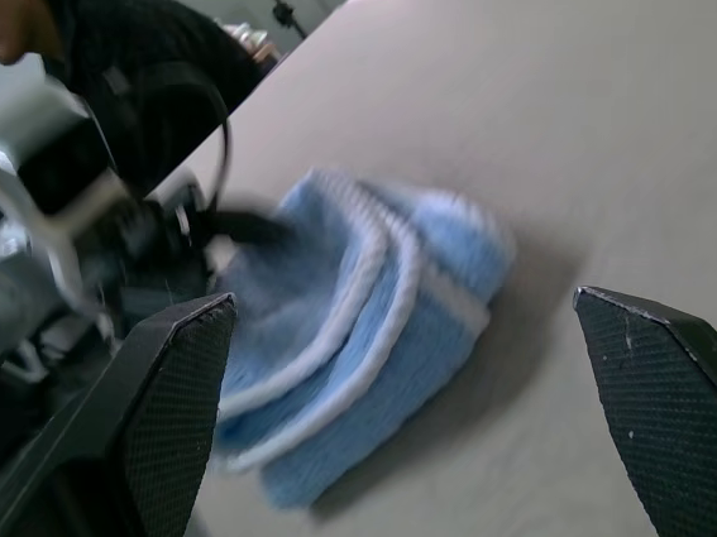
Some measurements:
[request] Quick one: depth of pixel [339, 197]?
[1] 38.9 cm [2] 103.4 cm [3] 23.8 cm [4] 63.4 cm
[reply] 3
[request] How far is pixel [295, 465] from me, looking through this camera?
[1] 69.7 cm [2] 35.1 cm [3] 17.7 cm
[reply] 3
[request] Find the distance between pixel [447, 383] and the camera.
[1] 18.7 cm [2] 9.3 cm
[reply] 1
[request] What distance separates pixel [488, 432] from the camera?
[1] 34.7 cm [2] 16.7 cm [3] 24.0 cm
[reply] 2
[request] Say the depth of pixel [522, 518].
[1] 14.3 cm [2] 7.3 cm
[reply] 1
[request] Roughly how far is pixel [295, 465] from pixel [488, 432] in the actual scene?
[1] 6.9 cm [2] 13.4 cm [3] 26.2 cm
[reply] 1
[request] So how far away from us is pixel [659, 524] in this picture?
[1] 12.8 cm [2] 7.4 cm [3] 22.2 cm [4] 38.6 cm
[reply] 2
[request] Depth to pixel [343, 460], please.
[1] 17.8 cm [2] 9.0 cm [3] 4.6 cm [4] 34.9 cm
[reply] 1
